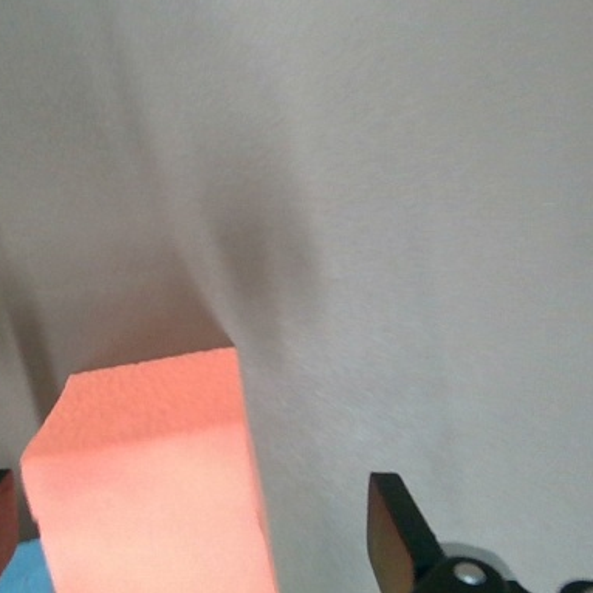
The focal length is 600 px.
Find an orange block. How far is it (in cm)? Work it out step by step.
Position in the image: (140, 474)
Opposite edges: (39, 524), (257, 485)
Size in pixels = √((257 − 39)² + (524 − 485)²) = 221 px
Physical size ≈ 5.2 cm
Distance = focal length × physical size ÷ size in pixels = 600 × 5.2 ÷ 221 = 14.1 cm
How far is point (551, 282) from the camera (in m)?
0.207
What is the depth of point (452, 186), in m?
0.199
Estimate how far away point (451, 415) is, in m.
0.217
